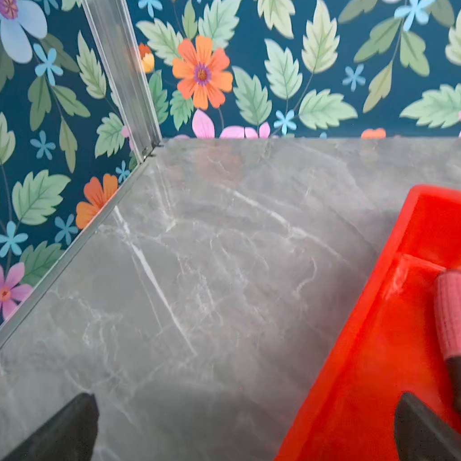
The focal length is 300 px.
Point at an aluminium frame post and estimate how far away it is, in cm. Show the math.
Position in the image: (121, 59)
Edges: (102, 65), (139, 54)
Size in pixels = √((139 − 102)² + (65 − 54)²) = 39 px
True size ≈ 5.5 cm
Distance from the camera = focal length × true size ÷ size in pixels = 300 × 5.5 ÷ 39 = 42.3 cm
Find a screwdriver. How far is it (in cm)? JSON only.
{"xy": [458, 316], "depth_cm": 17.7}
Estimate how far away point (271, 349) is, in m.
0.20
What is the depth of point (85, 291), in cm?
26.4
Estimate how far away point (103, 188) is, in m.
0.44
